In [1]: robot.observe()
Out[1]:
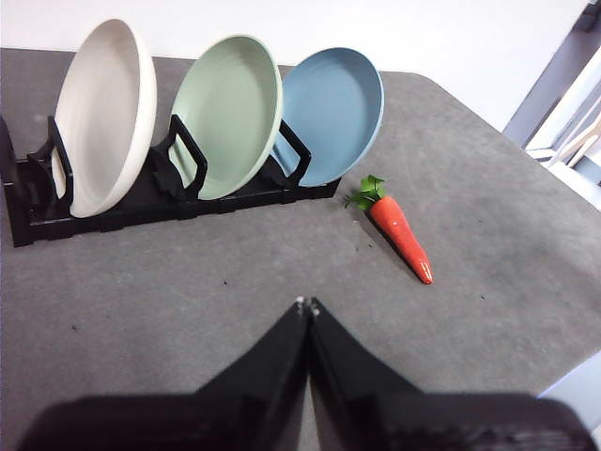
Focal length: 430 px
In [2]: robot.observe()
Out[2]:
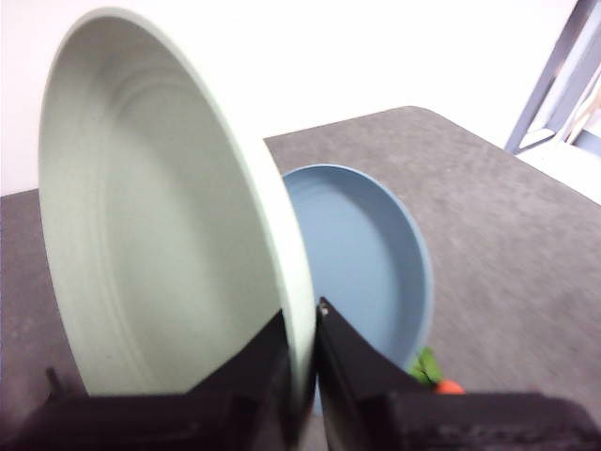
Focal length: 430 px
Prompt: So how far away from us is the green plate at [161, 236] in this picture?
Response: 19.3 cm.

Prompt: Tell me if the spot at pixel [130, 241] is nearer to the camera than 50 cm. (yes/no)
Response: Yes.

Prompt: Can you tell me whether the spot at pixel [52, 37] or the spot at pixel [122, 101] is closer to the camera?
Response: The spot at pixel [122, 101].

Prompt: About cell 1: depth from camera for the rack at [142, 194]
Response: 51.9 cm.

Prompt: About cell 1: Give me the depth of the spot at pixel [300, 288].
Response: 49.0 cm.

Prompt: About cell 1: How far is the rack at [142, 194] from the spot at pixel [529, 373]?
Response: 50.8 cm.

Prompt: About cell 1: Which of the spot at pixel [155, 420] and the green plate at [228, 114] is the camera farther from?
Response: The green plate at [228, 114].

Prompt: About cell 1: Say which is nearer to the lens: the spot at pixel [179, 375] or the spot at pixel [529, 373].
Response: The spot at pixel [179, 375].

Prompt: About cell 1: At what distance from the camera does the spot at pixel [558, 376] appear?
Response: 51.8 cm.

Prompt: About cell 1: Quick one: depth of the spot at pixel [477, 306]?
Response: 56.3 cm.

